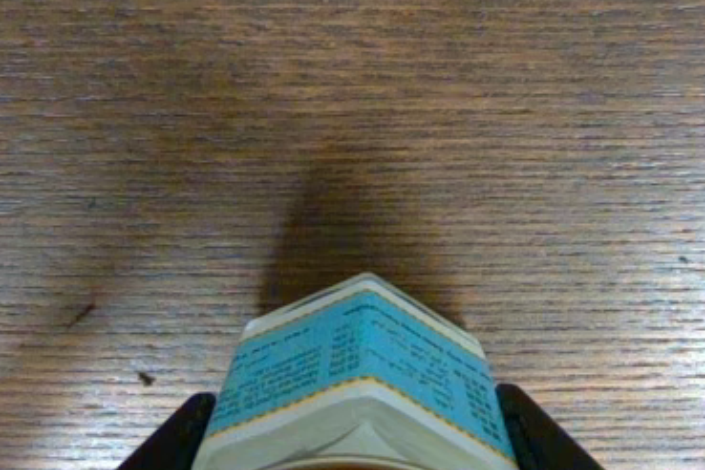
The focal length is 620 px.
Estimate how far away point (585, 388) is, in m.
0.109
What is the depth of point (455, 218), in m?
0.100
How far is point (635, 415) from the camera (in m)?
0.110
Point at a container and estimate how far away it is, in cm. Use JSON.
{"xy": [356, 448], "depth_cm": 6.8}
